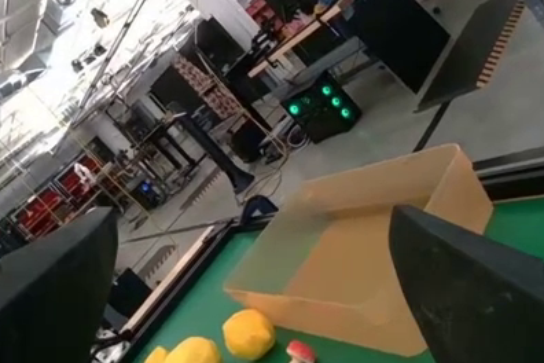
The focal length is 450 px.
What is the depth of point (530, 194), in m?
0.38
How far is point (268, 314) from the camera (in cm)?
49.2
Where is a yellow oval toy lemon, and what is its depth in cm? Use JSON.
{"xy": [247, 327], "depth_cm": 48.1}
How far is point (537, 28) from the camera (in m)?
2.59
